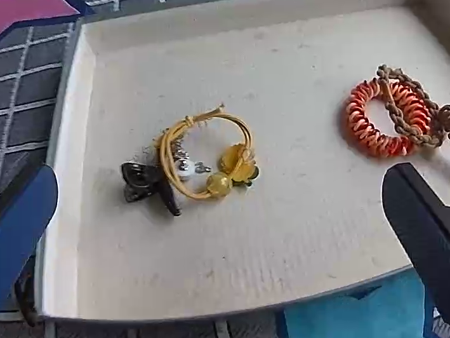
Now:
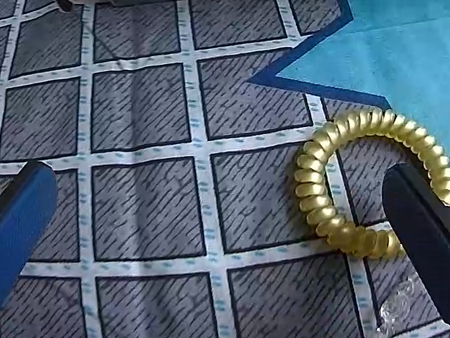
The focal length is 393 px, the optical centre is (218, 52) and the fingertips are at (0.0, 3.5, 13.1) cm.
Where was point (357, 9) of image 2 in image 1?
[296, 335]
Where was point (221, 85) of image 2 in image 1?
out of view
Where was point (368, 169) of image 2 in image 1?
out of view
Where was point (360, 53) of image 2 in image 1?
out of view
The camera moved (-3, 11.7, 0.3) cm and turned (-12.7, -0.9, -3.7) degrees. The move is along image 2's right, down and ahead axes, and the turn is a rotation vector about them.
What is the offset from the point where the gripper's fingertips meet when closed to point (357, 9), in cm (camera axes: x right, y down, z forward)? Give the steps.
In image 1: (296, 335)
Lens distortion: too large to triangulate
Depth ≈ 16.4 cm
Right of the camera ≈ 6.1 cm
Down from the camera ≈ -1.9 cm
Offset = (right, down, depth) − fingertips = (6.1, -1.9, 16.4) − (0.0, 3.5, 13.1) = (6.1, -5.4, 3.3) cm
If I closed now, would that point be between the fingertips? no
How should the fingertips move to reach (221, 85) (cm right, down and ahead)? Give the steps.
In image 1: out of view, so can't triangulate
Depth ≈ 14.7 cm
Right of the camera = (x − centre x) × depth ÷ focal length = (221 − 218) × 14.7 ÷ 393 = 0.1 cm
Down from the camera = (y − centre y) × depth ÷ focal length = (85 − 52) × 14.7 ÷ 393 = 1.2 cm
Offset = (right, down, depth) − fingertips = (0.1, 1.2, 14.7) − (0.0, 3.5, 13.1) = (0.1, -2.3, 1.6) cm
If I closed now, would that point be between the fingertips? no
